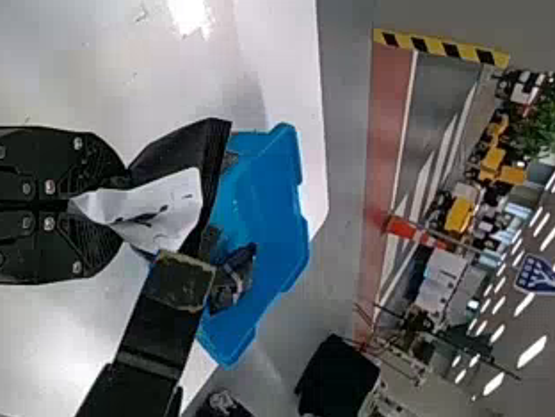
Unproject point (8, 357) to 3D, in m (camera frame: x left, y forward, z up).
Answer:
(0.246, 0.330, -0.136)

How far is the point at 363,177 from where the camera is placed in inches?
136.42

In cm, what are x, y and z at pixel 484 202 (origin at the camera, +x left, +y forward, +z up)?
(-418.0, 814.3, 12.8)

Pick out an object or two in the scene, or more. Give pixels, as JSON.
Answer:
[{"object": "pouch", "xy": [180, 152]}]

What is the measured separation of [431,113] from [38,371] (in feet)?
15.708

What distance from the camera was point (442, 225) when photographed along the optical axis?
761.9 cm

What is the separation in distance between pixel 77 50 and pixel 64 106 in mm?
44

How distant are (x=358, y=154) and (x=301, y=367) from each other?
2.432 metres

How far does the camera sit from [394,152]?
393.5cm

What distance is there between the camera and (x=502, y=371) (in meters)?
5.303

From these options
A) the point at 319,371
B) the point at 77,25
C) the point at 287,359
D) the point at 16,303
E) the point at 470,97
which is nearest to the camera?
the point at 77,25

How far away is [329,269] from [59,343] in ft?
11.031

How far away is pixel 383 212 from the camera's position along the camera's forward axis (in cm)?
450.7

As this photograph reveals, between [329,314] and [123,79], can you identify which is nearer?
[123,79]

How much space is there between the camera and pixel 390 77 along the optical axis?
120.68 inches

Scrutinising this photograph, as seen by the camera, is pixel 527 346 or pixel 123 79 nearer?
pixel 123 79

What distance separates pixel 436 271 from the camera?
7007 millimetres

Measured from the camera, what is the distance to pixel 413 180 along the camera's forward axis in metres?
5.093
